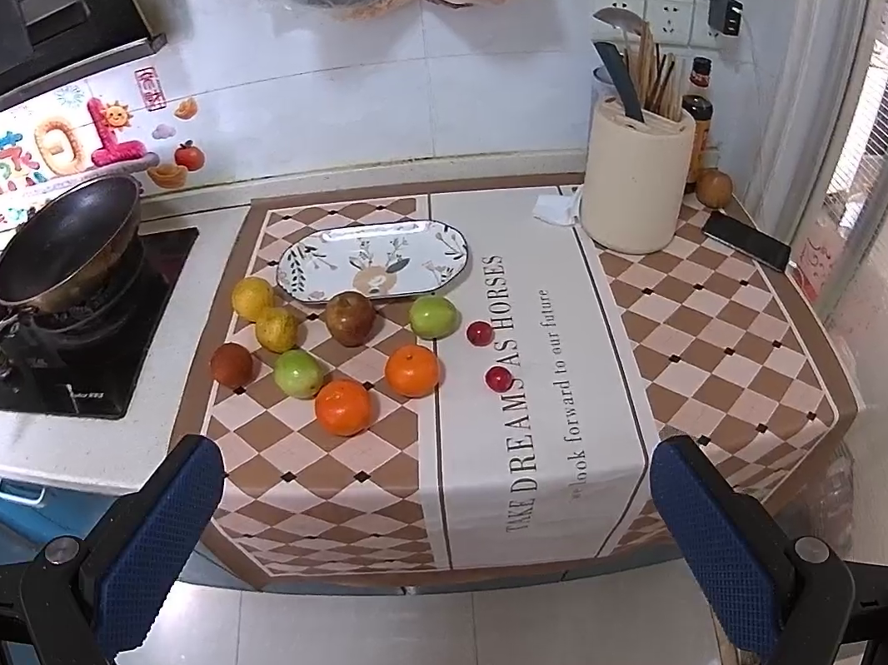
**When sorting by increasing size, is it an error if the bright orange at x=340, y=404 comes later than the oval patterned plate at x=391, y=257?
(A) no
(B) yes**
B

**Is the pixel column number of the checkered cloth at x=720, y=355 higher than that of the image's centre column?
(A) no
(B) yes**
B

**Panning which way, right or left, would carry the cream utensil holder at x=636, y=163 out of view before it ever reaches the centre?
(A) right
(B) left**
B

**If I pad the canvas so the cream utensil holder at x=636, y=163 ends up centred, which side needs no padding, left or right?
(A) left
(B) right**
A

